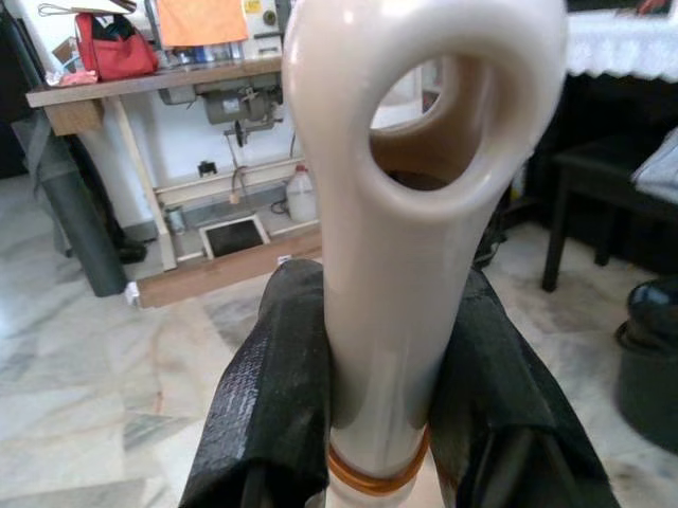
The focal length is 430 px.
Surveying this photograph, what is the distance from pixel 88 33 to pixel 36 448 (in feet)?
3.59

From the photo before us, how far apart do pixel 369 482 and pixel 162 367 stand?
124.7 cm

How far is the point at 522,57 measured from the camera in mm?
61

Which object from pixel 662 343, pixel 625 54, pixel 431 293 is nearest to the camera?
pixel 431 293

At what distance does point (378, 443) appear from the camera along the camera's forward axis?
0.255 feet

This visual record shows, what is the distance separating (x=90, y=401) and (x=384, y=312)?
1289 millimetres

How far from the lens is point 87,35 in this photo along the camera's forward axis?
1.21 m

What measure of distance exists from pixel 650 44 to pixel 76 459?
1576 mm

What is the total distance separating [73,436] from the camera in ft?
3.34

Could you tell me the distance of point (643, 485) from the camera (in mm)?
826

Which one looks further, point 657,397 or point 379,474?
point 657,397

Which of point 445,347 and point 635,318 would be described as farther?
point 635,318

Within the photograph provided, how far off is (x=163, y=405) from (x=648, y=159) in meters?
1.26

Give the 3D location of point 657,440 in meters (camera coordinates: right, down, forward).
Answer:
(0.639, 0.385, 0.871)

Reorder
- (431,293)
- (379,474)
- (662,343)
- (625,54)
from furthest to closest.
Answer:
(625,54), (662,343), (379,474), (431,293)

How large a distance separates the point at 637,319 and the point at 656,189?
0.930ft

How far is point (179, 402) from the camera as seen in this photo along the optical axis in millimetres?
1078

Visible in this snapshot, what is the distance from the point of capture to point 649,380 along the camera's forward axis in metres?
0.84

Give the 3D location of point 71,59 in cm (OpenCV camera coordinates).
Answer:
(-88.5, -62.6, 139.9)

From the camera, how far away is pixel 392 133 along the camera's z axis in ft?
0.22

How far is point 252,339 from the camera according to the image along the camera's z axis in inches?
3.39

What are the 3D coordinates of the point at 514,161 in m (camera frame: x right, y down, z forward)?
(0.027, -0.014, 0.068)

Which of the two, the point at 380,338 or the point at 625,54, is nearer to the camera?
the point at 380,338
